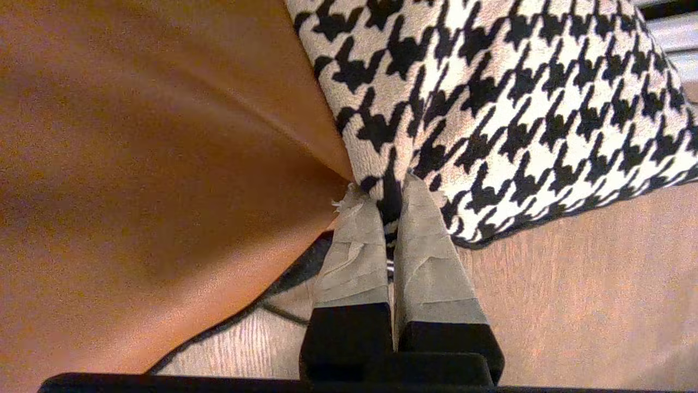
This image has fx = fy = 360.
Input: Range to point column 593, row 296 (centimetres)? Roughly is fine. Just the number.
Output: 89
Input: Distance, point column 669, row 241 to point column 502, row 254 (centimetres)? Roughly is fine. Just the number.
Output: 65
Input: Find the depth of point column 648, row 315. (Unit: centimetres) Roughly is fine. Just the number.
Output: 100
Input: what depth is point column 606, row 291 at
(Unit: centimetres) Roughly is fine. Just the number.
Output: 91
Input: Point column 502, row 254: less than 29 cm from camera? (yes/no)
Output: No.
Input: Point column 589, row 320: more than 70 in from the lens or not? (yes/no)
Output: No.
